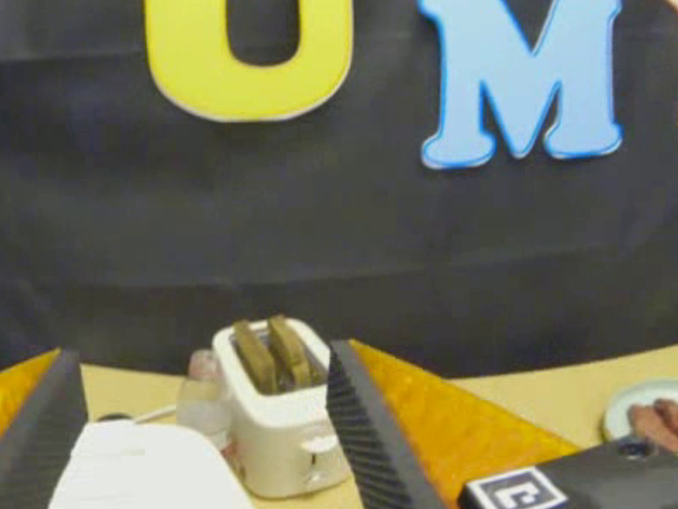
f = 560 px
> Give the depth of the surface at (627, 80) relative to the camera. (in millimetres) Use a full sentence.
The camera is separated from the surface at (627, 80) by 803 millimetres.
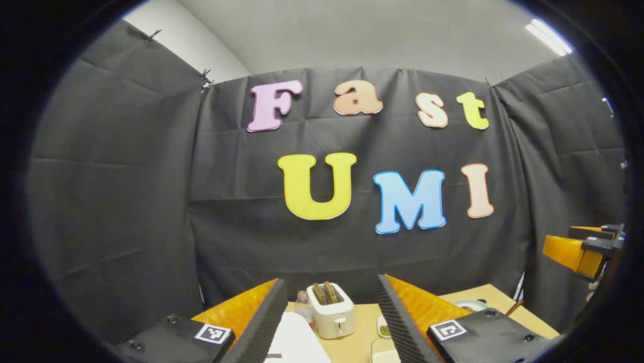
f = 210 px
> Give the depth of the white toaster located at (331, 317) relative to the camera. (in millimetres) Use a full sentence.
The camera is separated from the white toaster located at (331, 317) by 512 millimetres.
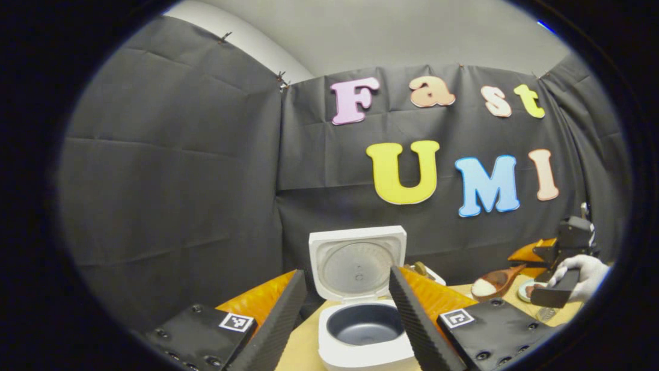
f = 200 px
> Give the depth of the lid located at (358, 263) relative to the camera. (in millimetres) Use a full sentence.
The camera is separated from the lid located at (358, 263) by 469 millimetres.
